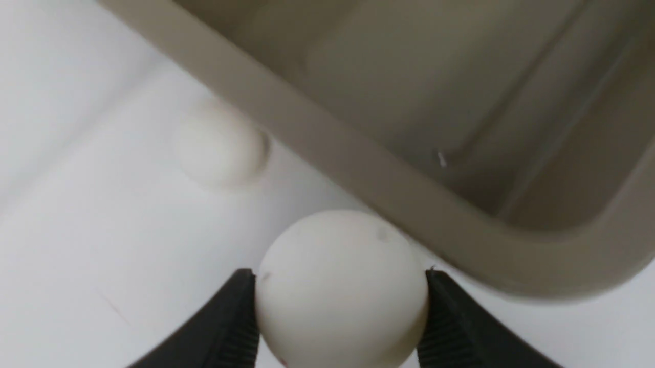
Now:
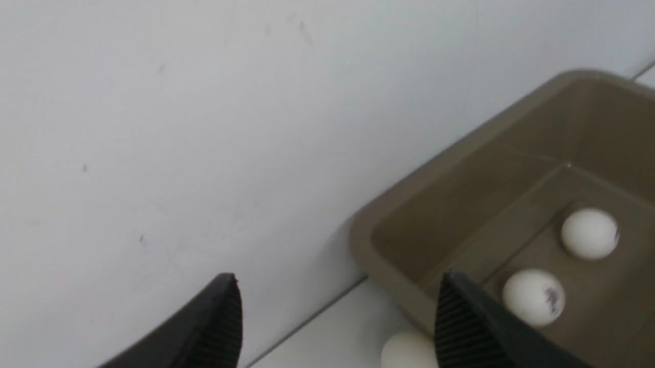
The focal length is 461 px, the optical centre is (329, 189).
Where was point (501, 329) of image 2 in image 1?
on the gripper
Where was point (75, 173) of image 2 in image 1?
out of view
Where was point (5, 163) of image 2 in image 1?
out of view
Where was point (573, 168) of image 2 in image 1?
out of view
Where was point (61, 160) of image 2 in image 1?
out of view
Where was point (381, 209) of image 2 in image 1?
out of view
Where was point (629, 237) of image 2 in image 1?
out of view
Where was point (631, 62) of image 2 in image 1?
out of view
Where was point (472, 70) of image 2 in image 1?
out of view
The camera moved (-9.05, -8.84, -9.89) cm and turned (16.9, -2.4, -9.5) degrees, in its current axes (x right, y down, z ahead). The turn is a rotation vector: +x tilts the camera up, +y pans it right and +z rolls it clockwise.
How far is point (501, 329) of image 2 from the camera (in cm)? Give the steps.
Match in image 1: it moves with the camera, so can't triangulate
Depth by eye ≈ 8.7 cm
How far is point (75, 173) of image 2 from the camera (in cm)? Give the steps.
Match in image 1: out of view, so can't triangulate
Depth by eye ≈ 17.1 cm
